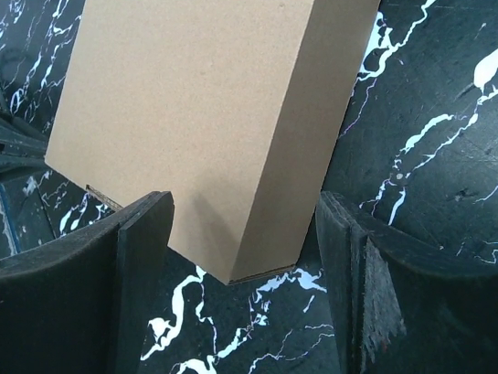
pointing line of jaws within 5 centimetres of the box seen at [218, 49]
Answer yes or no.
yes
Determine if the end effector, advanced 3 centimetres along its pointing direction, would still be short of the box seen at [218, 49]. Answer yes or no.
yes
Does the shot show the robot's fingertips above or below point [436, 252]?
above
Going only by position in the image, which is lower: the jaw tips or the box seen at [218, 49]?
the jaw tips
